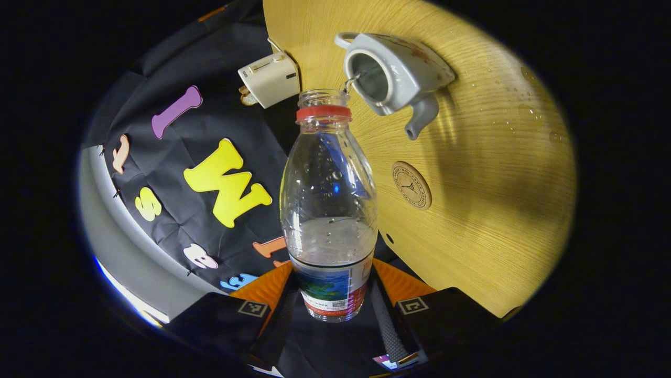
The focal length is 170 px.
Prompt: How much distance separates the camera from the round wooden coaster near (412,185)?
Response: about 10.7 in

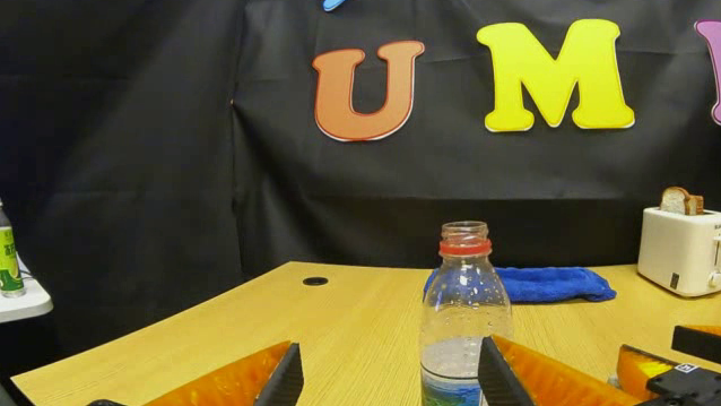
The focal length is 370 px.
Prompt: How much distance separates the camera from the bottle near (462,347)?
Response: about 6.8 in

